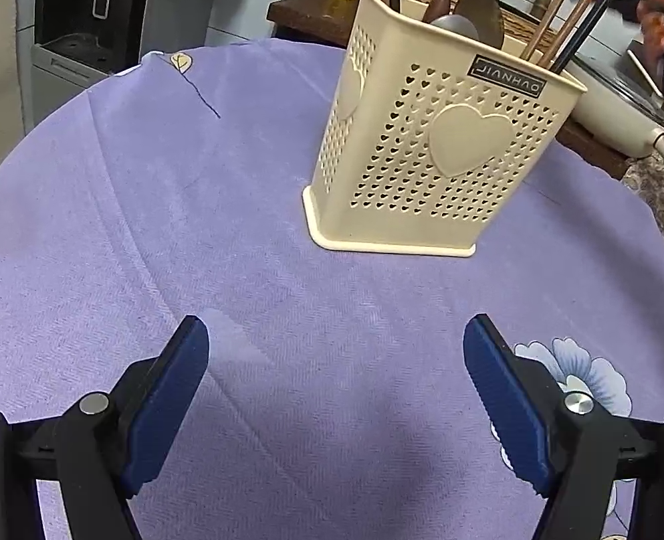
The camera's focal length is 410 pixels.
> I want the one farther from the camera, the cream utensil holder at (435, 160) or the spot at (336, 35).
the spot at (336, 35)
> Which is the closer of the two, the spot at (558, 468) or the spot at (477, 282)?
the spot at (558, 468)
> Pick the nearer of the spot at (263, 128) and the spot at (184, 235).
the spot at (184, 235)
